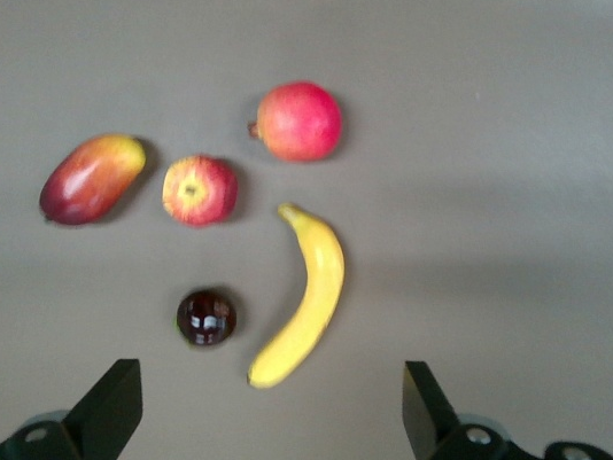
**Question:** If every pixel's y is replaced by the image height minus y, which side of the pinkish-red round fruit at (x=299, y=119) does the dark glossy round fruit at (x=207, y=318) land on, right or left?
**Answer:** left

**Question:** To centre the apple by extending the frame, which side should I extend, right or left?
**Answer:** left

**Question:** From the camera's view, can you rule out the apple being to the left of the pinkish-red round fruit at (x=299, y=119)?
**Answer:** no

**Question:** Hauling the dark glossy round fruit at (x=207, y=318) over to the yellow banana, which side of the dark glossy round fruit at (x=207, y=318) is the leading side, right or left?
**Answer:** right

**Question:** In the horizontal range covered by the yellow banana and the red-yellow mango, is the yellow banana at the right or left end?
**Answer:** right

